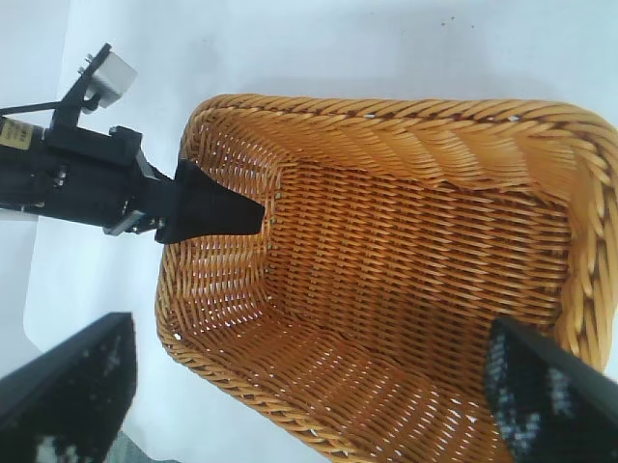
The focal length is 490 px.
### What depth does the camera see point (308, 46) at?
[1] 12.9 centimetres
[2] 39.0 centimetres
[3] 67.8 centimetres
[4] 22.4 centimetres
2

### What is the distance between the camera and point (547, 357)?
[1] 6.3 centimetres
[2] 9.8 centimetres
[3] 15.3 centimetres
2

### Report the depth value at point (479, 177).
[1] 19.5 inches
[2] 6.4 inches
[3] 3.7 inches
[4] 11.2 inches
4

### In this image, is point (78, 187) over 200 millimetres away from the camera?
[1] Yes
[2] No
1

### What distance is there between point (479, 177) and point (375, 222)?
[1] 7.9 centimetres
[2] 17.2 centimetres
1

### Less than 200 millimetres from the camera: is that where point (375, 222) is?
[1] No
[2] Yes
1

